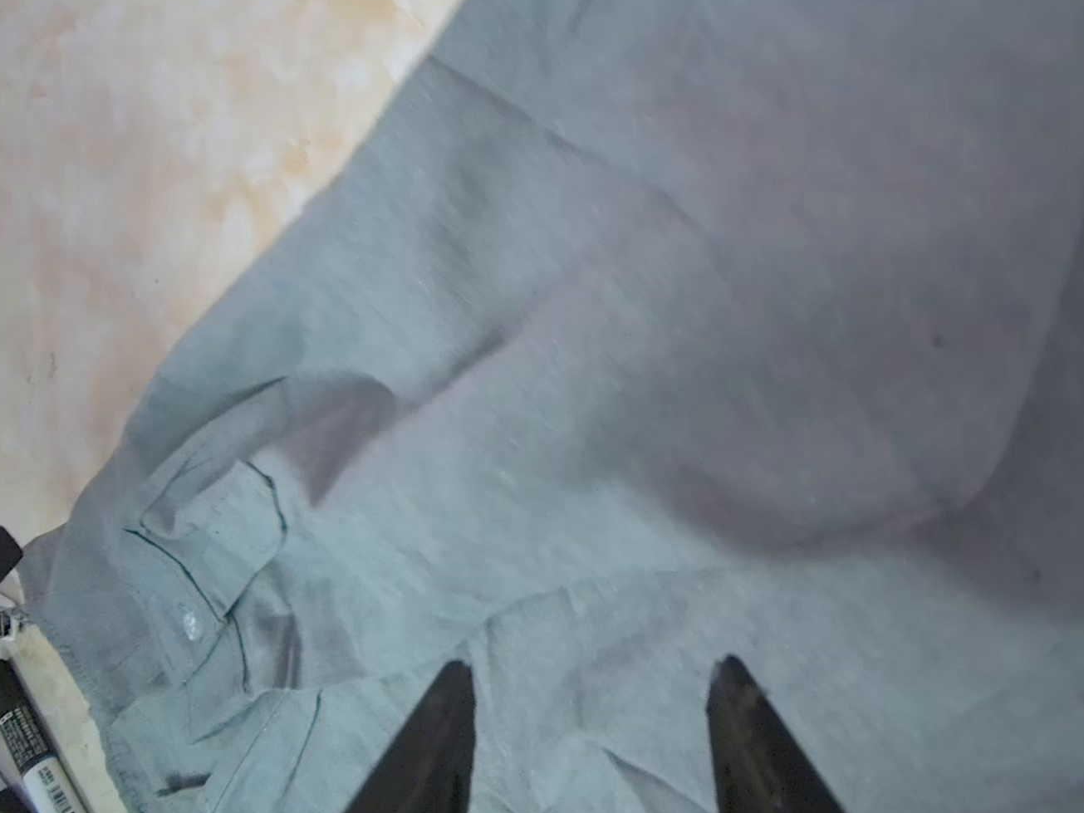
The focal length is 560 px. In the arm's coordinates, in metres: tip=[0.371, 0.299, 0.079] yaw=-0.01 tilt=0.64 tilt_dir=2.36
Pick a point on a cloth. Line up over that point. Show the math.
Cloth: pixel (1065, 563)
Going straight down, the gripper lands at: (687, 570)
Gap right in the picture ≈ 0.079 m
Gap up in the picture ≈ 0.012 m
Picture right, in the arm's axes = (cos(yaw), sin(yaw)) = (cos(-0.01), sin(-0.01)) = (1.000, -0.010)
Picture up, in the arm's axes = (-sin(yaw), cos(yaw)) = (0.010, 1.000)
Move = gap right · picture right + gap up · picture up = 0.079 · (1.000, -0.010) + 0.012 · (0.010, 1.000) = (0.079, 0.011) m
Goal = tip + move = (0.371, 0.299) + (0.079, 0.011) = (0.450, 0.310) m
Length of the move = √(0.079² + 0.011²) = 0.080 m
Lined up to begin with (within 0.02 m)? 0.080 ≥ 0.02, so no
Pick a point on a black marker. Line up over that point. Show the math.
Black marker: pixel (51, 795)
Going straight down, the gripper lands at: (687, 570)
Gap right in the picture ≈ -0.385 m
Gap up in the picture ≈ -0.189 m
Picture right, in the arm's axes = (cos(yaw), sin(yaw)) = (cos(-0.01), sin(-0.01)) = (1.000, -0.010)
Picture up, in the arm's axes = (-sin(yaw), cos(yaw)) = (0.010, 1.000)
Move = gap right · picture right + gap up · picture up = -0.385 · (1.000, -0.010) + (-0.189) · (0.010, 1.000) = (-0.387, -0.185) m
Goal = tip + move = (0.371, 0.299) + (-0.387, -0.185) = (-0.016, 0.114) m
Length of the move = √((-0.387)² + (-0.185)²) = 0.429 m
Lined up to begin with (within 0.02 m)? 0.429 ≥ 0.02, so no
